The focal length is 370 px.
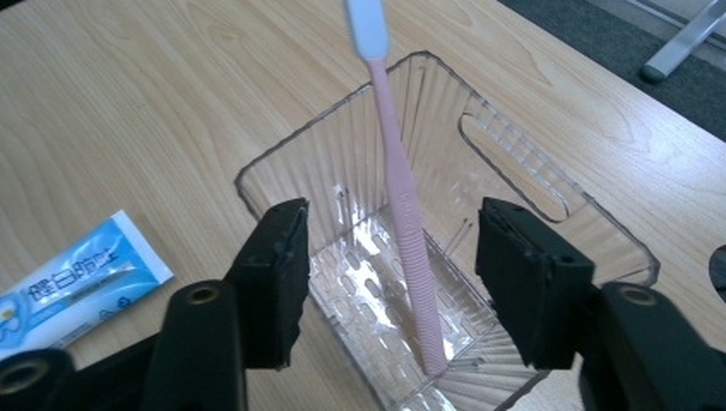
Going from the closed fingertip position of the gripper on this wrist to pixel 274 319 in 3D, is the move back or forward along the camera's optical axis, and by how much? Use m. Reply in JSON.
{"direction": "back", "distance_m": 0.040}

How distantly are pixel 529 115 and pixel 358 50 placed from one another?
189 millimetres

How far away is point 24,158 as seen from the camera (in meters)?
0.26

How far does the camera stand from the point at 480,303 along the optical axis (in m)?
0.21

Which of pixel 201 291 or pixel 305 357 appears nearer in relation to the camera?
pixel 201 291

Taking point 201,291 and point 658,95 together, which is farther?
point 658,95

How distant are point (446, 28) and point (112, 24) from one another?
28.9cm

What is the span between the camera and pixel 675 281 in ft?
0.72

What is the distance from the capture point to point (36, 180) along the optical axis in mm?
256

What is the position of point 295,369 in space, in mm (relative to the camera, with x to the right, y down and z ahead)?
(-36, 89, 202)

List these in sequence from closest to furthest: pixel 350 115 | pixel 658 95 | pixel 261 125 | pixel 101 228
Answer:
pixel 350 115, pixel 101 228, pixel 261 125, pixel 658 95

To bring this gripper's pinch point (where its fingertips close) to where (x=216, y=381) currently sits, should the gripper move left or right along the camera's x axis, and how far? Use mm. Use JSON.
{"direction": "left", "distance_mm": 28}

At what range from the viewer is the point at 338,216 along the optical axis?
0.21 meters

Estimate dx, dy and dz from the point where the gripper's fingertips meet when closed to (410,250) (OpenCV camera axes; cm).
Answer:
(1.2, 1.4, 5.3)

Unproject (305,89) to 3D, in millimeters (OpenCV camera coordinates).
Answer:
(-44, -89, 286)

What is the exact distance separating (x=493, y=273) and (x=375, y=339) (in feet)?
0.43

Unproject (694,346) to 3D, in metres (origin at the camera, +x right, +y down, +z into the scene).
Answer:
(0.049, 0.021, 0.054)

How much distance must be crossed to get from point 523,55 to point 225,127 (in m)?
0.24

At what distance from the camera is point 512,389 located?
10.2 cm

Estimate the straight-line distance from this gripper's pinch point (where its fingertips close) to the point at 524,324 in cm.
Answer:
4.6

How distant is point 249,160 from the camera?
10.22 inches

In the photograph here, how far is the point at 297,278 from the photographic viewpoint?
8.5cm

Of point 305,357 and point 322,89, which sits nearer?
point 305,357

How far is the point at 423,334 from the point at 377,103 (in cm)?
11.1

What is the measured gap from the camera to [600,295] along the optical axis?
0.221ft

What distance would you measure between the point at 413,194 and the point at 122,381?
0.393 feet

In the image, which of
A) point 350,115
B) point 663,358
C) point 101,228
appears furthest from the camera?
point 101,228
